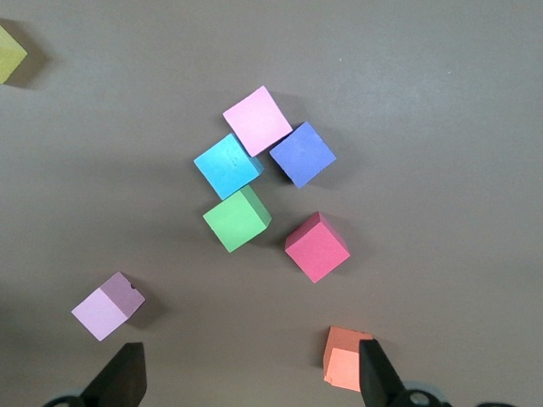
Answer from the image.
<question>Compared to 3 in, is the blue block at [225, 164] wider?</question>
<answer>no</answer>
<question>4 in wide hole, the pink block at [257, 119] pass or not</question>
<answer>yes</answer>
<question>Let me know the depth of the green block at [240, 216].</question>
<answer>approximately 18.1 in</answer>
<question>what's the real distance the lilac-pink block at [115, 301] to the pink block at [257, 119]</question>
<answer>approximately 12.5 in</answer>
